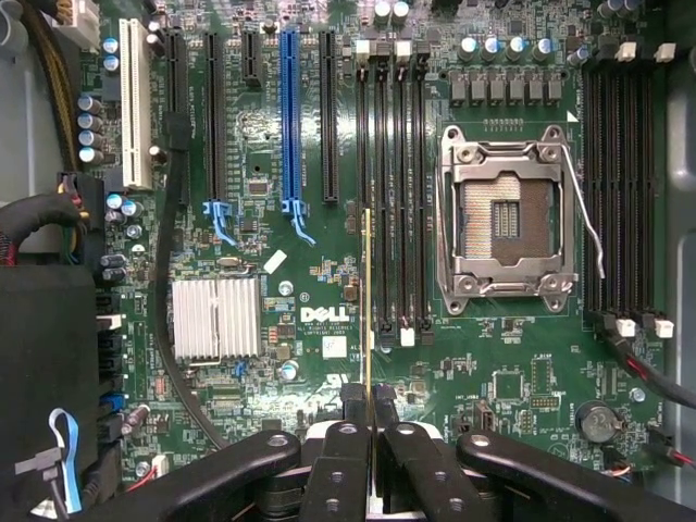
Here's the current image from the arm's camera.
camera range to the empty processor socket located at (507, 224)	23.4 cm
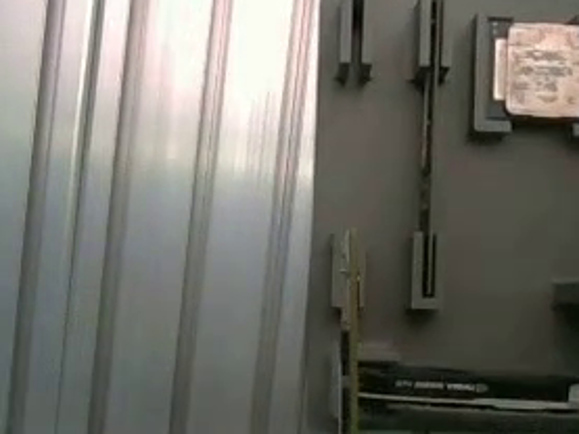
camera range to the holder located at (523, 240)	39.2 cm
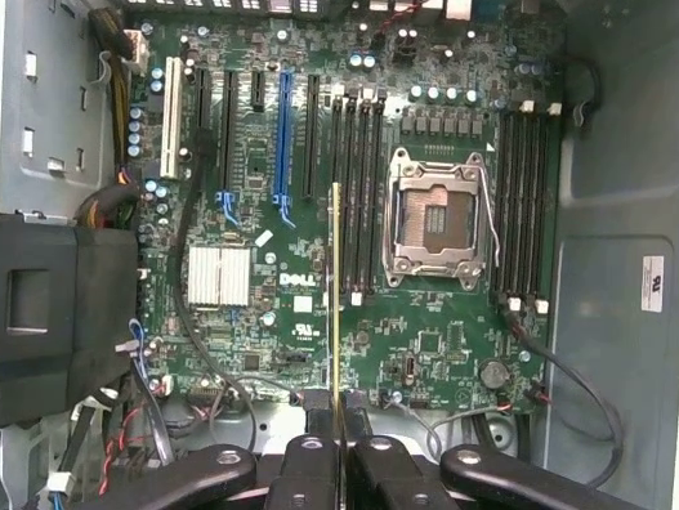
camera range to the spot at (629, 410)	30.1 cm
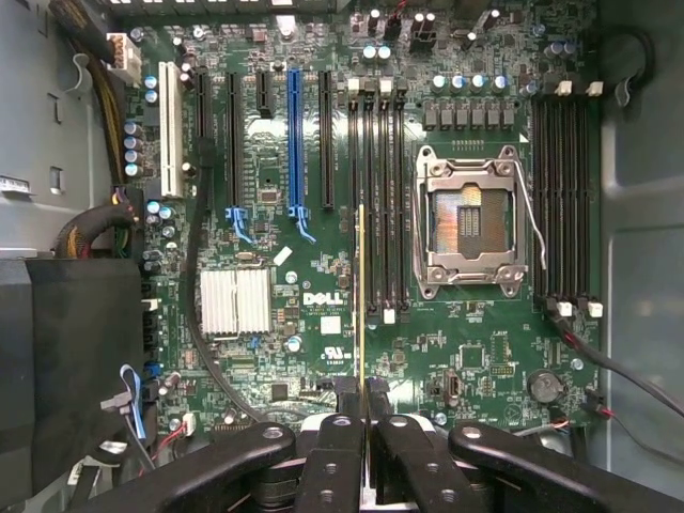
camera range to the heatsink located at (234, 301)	28.1 cm
